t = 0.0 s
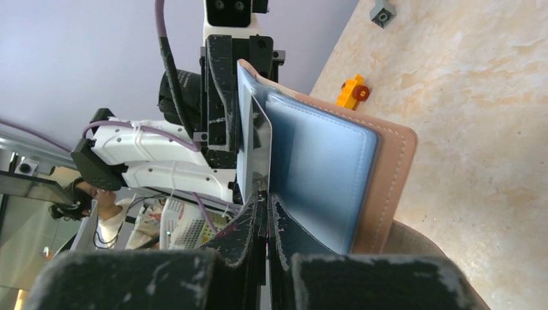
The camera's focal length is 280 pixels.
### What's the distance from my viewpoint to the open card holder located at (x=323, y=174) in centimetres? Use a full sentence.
The z-distance from the camera to the open card holder located at (x=323, y=174) is 12.0 cm.

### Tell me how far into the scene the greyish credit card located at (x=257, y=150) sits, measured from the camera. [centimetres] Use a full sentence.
From the lens, the greyish credit card located at (x=257, y=150) is about 15.5 cm away.

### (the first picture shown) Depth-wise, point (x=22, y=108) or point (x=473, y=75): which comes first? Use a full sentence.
Of point (x=22, y=108) and point (x=473, y=75), the shallower in depth is point (x=473, y=75).

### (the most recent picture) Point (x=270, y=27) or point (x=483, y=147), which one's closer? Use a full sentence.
Looking at point (x=483, y=147) and point (x=270, y=27), the camera sits closer to point (x=483, y=147).

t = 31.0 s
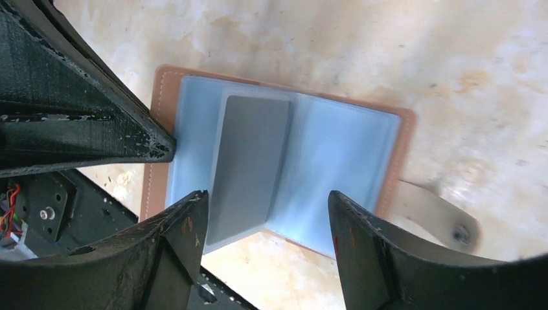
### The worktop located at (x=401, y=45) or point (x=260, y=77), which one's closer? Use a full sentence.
Of the two, point (x=260, y=77) and the worktop located at (x=401, y=45), the one nearest the camera is the worktop located at (x=401, y=45).

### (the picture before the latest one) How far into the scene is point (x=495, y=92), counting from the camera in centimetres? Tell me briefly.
Measured from the camera, point (x=495, y=92) is 28.9 cm away.

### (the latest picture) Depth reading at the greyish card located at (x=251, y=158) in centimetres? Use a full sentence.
The greyish card located at (x=251, y=158) lies at roughly 15.7 cm from the camera.

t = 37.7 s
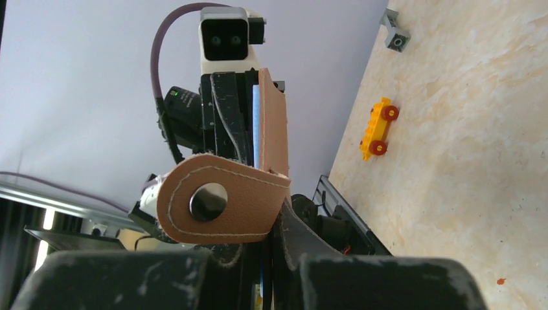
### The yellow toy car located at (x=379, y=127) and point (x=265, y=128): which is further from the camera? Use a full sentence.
When the yellow toy car located at (x=379, y=127) and point (x=265, y=128) are compared by camera distance, the farther is the yellow toy car located at (x=379, y=127).

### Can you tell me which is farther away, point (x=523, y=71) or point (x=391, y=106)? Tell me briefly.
For point (x=523, y=71) versus point (x=391, y=106), the deeper object is point (x=391, y=106).

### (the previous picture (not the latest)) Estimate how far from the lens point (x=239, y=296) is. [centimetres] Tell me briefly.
The camera sees point (x=239, y=296) at a depth of 22.2 cm.

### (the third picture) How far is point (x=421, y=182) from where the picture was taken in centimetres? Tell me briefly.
From the lens, point (x=421, y=182) is about 37.4 cm away.

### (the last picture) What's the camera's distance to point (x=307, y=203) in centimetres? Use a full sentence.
The estimated depth of point (x=307, y=203) from the camera is 50.0 cm.

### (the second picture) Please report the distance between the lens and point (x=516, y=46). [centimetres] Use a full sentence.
Relative to the camera, point (x=516, y=46) sits at a depth of 14.1 cm.

